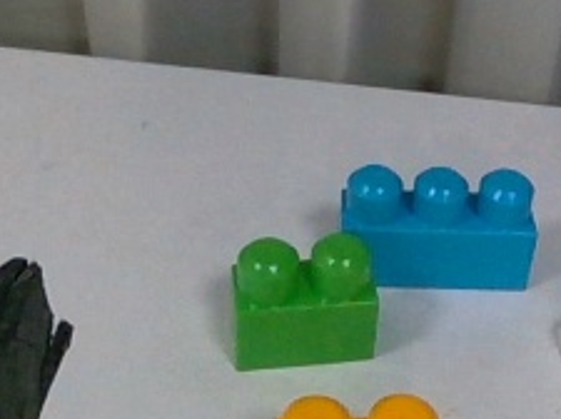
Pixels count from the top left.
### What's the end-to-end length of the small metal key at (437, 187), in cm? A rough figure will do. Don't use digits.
Not in frame

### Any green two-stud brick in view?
Yes

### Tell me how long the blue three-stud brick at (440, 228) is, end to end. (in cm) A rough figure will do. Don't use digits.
Ten centimetres

